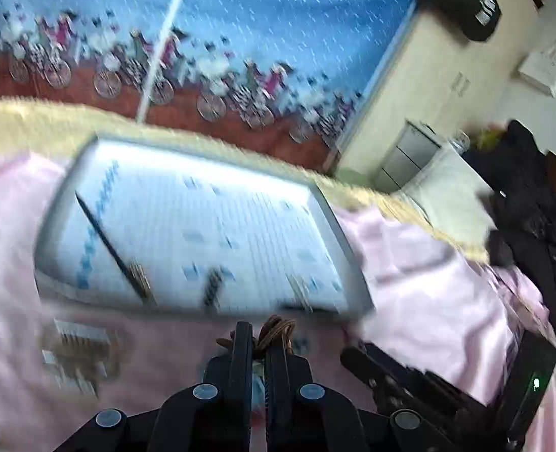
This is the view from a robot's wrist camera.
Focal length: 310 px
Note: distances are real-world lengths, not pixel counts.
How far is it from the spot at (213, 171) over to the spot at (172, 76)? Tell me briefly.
Roughly 63.7 cm.
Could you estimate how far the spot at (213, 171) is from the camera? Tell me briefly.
Estimated at 43.6 cm.
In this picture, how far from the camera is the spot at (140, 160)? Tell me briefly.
Depth: 38.7 cm.
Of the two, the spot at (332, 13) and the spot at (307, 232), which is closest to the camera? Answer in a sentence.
I'd say the spot at (307, 232).
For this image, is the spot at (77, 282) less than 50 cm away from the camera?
Yes.
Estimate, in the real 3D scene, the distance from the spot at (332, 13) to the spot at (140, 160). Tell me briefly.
Estimated: 84.6 cm.
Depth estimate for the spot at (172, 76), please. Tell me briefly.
86.8 cm or so.
